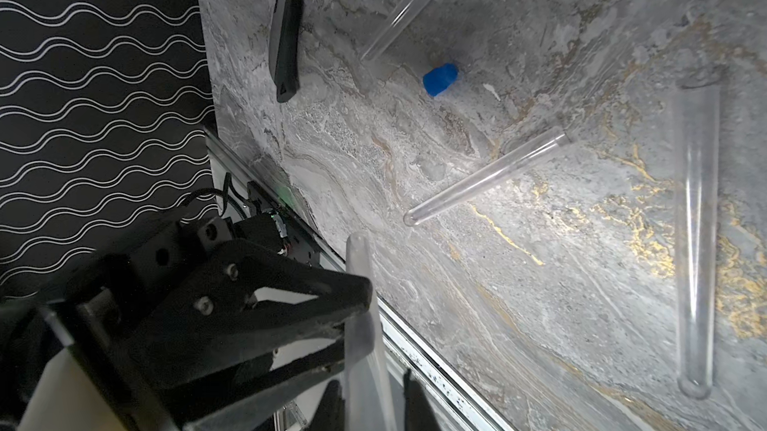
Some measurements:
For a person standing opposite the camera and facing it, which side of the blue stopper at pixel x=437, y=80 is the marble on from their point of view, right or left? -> left
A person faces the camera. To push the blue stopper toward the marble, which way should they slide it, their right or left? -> left
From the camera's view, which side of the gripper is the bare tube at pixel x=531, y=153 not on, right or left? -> left
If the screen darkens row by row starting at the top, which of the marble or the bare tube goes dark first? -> the marble
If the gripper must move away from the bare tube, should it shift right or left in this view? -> left
